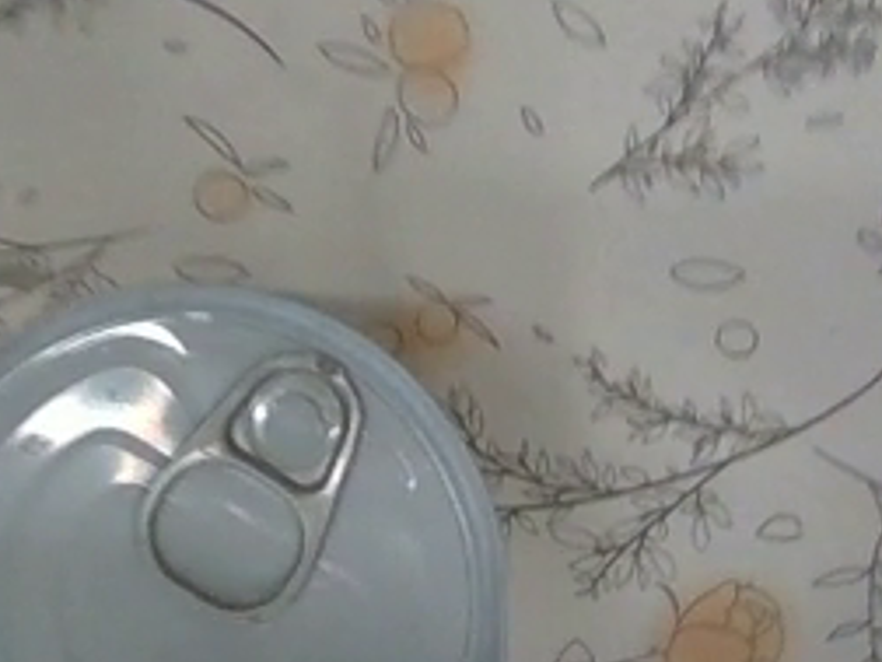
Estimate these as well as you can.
The pale pull-tab lid at (239, 509) lies at roughly 0.159 meters from the camera.
A gripper closing on the pale pull-tab lid at (239, 509) needs an opening of about 0.019 meters.
Along its longest axis, the pale pull-tab lid at (239, 509) measures 0.031 meters.
The z-distance from the camera to the plain-lidded tin is 0.158 meters.
